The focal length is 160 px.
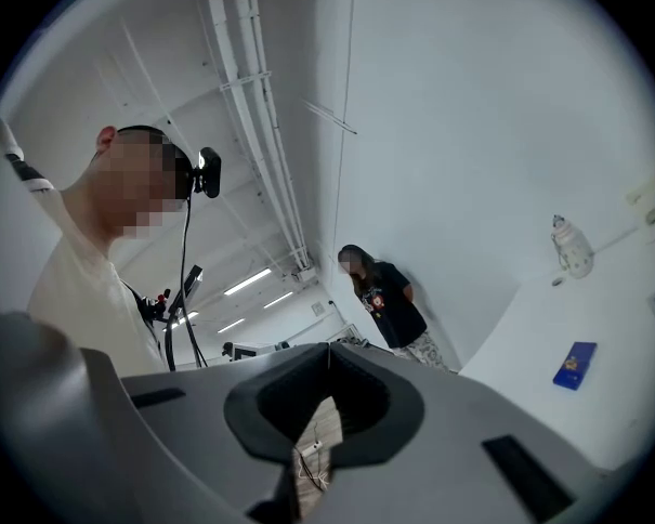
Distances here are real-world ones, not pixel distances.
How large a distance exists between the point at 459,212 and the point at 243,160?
293.9cm

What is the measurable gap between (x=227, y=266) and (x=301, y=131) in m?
3.530

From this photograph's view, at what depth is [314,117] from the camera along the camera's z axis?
4.118 feet

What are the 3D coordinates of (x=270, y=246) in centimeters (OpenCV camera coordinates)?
(-150.8, -41.5, 415.2)

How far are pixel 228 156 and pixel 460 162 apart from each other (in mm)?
2884

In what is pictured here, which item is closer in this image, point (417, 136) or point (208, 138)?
point (417, 136)

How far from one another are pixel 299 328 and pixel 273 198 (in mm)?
5050

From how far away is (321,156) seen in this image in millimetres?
1589

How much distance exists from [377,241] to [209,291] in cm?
465.5

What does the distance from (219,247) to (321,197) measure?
2599 millimetres

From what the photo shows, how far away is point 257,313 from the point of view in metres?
5.956

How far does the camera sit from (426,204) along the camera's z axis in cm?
80.3

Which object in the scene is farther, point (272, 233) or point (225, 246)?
point (272, 233)

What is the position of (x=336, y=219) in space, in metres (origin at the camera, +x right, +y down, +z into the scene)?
(0.115, -0.568, 2.126)

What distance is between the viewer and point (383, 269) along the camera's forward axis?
1.213m

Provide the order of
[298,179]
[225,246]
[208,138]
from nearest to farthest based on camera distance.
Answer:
[208,138], [298,179], [225,246]

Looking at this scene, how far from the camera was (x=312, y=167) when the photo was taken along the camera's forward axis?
1921 millimetres

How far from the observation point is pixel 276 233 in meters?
3.963

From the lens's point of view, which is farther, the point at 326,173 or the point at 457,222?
the point at 326,173

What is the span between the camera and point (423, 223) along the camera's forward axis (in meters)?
0.889

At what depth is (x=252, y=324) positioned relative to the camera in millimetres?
5865

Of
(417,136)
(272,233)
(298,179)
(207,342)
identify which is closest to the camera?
(417,136)

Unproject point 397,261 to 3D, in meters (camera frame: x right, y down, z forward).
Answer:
(0.605, -0.006, 1.341)
